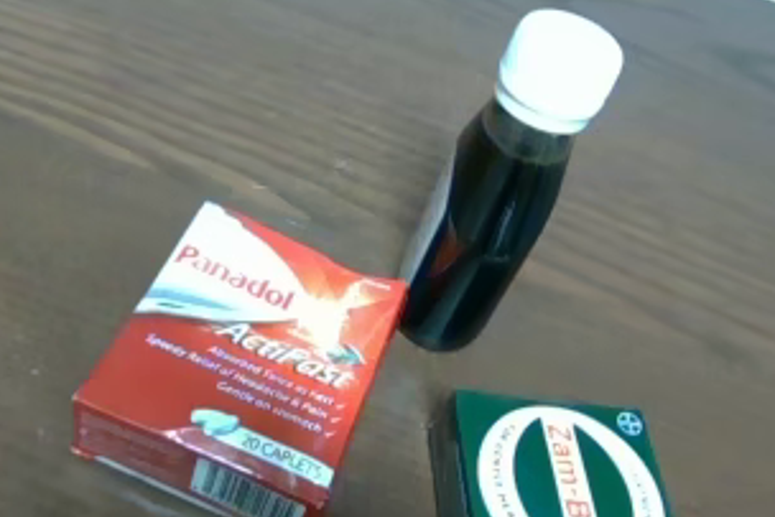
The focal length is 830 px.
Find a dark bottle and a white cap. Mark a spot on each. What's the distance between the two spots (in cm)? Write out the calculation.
Dark bottle: at (493, 194), depth ≈ 24.1 cm
White cap: at (562, 57), depth ≈ 21.9 cm
Difference across the image ≈ 3.6 cm
Depth difference = 24.1 - 21.9 = 2.2 cm
Distance = sqrt(difference across the image^2 + depth difference^2) = sqrt(3.6^2 + 2.2^2) = 4.2 cm
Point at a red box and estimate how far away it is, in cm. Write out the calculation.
Pixel: (217, 406)
Edges: (127, 323), (355, 418)
Size in the image = sqrt((355 - 127)^2 + (418 - 323)^2) = 247 px
True size ≈ 6.9 cm
Depth = focal length * true size / size in the image = 830 * 6.9 / 247 = 23.2 cm
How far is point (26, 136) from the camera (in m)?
0.314
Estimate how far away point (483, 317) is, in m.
0.278
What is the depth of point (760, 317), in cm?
33.9
